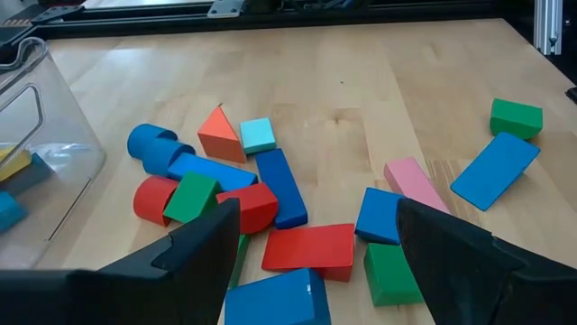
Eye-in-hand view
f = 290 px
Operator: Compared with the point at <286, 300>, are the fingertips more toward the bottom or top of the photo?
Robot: top
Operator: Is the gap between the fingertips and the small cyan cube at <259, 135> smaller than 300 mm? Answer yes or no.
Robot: yes
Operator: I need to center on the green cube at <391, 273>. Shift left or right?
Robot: right
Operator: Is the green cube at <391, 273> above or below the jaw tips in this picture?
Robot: below
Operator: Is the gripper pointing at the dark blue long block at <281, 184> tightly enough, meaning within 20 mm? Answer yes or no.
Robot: no
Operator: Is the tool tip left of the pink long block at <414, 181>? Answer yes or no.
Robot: yes
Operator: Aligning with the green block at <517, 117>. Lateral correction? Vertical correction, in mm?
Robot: right: 186 mm; up: 9 mm
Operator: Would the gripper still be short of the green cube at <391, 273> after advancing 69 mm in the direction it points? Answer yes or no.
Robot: no
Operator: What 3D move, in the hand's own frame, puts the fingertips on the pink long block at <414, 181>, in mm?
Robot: right: 84 mm; down: 32 mm; forward: 110 mm
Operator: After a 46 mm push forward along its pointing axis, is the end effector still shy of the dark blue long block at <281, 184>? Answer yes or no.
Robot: yes
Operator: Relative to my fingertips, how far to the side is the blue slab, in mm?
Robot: right: 149 mm
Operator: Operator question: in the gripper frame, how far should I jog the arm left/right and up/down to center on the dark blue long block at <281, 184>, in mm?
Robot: left: 18 mm; down: 37 mm
